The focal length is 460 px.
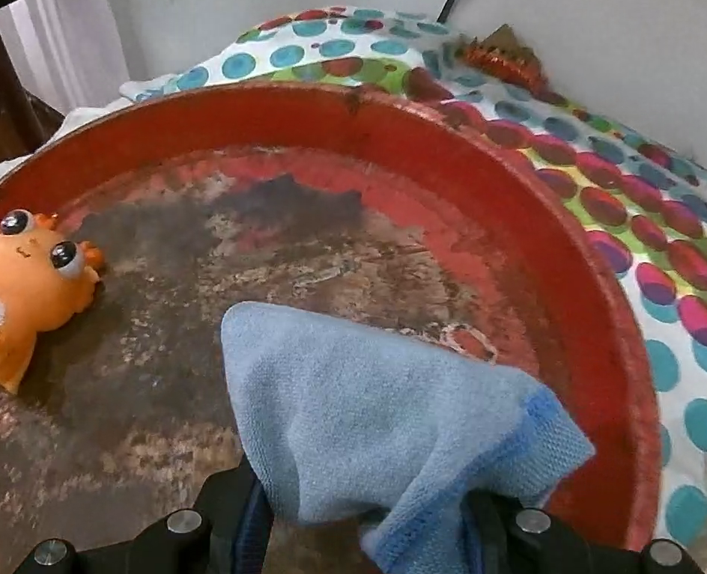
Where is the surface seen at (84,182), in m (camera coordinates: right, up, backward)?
(-0.154, 0.062, -0.228)

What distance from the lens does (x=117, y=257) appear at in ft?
0.662

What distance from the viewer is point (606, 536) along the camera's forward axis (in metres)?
0.098

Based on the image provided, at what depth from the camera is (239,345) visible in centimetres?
10.7

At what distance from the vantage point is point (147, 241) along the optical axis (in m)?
0.207

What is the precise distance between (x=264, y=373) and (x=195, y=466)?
0.066m

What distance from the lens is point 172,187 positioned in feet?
0.760

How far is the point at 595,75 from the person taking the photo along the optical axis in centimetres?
27.5

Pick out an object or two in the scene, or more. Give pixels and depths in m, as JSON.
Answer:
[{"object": "red tray", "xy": [576, 227], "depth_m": 0.156}, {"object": "orange toy", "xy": [13, 295], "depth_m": 0.146}, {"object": "bunched blue cloth", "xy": [381, 400], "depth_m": 0.096}]

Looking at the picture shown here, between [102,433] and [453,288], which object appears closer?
[102,433]

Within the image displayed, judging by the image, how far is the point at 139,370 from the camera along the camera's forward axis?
0.165 metres

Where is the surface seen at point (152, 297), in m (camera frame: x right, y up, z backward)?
(-0.087, -0.004, -0.187)

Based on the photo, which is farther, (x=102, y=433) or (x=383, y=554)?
(x=102, y=433)

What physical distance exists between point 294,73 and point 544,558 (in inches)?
11.26

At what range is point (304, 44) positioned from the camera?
29.5cm

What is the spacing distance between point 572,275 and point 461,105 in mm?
161

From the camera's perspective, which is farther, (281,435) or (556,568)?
(281,435)

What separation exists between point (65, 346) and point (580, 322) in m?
0.206
